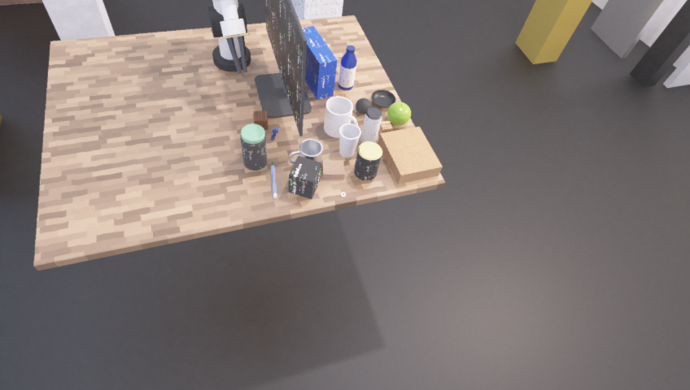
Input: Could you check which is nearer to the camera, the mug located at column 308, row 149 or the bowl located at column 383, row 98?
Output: mug
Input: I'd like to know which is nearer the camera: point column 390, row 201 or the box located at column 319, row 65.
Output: box located at column 319, row 65
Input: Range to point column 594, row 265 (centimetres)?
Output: 238
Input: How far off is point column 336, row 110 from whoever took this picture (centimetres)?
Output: 151
